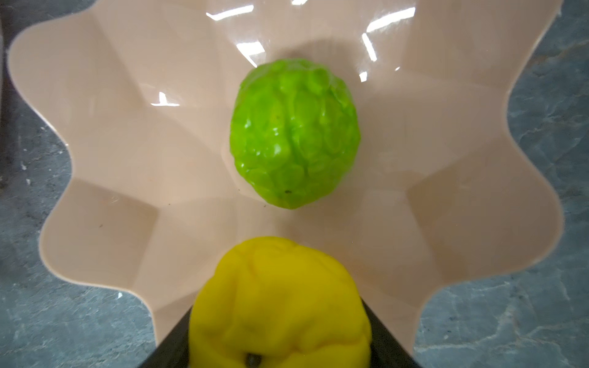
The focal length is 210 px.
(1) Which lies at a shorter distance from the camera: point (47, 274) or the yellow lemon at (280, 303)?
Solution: yellow lemon at (280, 303)
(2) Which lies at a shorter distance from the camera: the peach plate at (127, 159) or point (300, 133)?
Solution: point (300, 133)
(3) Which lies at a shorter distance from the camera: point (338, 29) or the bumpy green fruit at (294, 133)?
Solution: bumpy green fruit at (294, 133)
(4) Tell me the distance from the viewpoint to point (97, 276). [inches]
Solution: 4.6
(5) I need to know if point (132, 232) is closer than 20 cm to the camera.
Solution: Yep
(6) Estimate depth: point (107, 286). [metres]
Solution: 0.117
